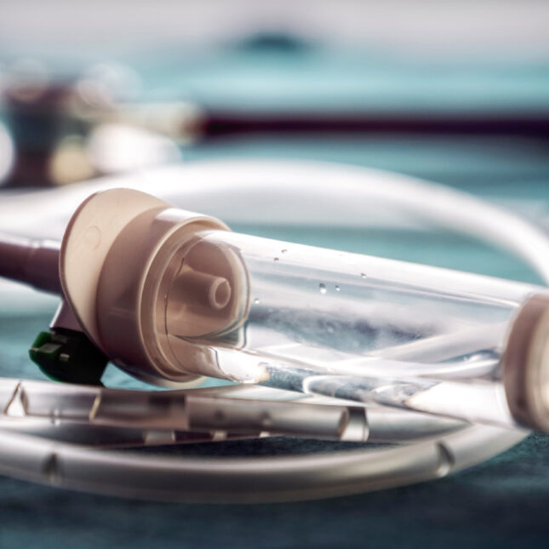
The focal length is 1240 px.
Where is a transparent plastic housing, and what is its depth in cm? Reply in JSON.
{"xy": [338, 323], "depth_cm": 15.0}
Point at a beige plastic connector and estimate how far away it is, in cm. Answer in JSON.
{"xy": [146, 281], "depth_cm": 14.4}
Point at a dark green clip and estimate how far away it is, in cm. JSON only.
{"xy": [68, 357], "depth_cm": 15.0}
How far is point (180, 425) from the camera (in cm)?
13.6
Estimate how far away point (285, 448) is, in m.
0.140
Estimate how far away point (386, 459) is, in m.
0.133
